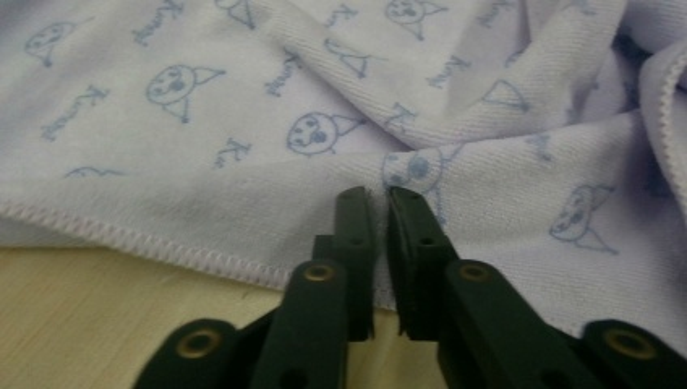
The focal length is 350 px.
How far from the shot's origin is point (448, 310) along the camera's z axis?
0.070 m

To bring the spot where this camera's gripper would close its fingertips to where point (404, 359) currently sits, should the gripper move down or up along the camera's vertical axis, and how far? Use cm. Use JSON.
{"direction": "down", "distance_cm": 4.0}

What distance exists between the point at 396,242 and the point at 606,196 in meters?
0.081

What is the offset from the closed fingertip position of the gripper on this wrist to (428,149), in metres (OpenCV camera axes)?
(0.018, -0.022, 0.000)

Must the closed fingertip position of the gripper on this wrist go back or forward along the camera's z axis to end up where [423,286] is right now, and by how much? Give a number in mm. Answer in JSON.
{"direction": "back", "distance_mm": 37}

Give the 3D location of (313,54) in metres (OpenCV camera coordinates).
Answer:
(-0.013, -0.060, 0.151)

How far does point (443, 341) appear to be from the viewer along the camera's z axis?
74 millimetres

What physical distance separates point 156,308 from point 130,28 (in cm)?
13.5

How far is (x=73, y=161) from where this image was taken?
128mm

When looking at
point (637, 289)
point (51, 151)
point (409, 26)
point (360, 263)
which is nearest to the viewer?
point (360, 263)

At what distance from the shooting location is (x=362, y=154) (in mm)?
111

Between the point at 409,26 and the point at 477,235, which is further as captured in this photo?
the point at 409,26

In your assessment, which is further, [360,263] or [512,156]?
[512,156]

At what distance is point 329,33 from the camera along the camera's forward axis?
16.2cm

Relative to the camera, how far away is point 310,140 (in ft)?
0.432

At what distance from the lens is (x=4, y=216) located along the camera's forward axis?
9.4 cm

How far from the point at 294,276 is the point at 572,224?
0.093 metres

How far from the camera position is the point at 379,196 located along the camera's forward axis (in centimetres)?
10.7

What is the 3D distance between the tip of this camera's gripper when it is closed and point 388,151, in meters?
0.028

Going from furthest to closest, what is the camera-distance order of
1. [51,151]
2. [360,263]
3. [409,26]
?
[409,26] > [51,151] > [360,263]

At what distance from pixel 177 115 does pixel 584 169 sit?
0.491 feet

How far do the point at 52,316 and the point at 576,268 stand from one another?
0.552 feet

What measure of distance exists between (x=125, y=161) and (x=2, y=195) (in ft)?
0.120

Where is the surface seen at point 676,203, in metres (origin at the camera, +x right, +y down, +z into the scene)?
(0.108, 0.003, 0.114)

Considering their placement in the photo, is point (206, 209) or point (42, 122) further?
point (42, 122)

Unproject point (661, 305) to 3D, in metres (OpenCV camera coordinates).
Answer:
(0.088, 0.031, 0.097)

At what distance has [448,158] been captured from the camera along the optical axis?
0.110 metres
